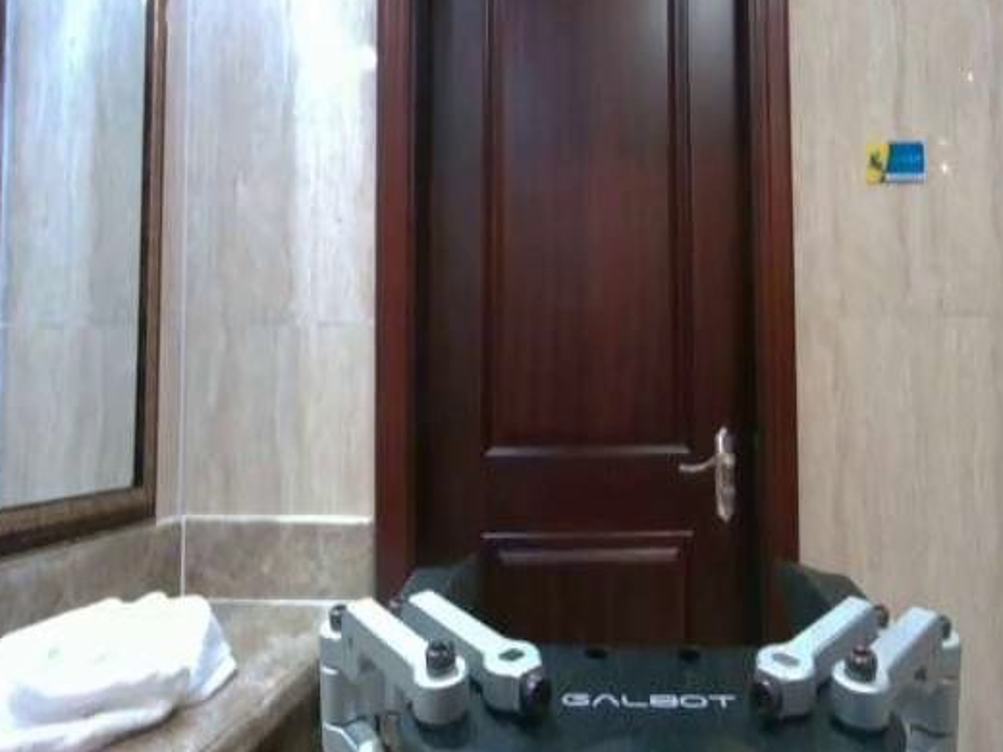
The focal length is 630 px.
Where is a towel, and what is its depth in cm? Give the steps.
Pixel: (93, 681)
Edge pixels: (66, 612), (109, 742)
Size in the image = √((109 − 66)² + (742 − 612)²) = 137 px
True size ≈ 16.2 cm
Depth = focal length × true size ÷ size in the image = 630 × 16.2 ÷ 137 = 74.5 cm
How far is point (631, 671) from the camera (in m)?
0.142
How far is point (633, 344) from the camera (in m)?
1.329
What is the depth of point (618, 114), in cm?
135.0
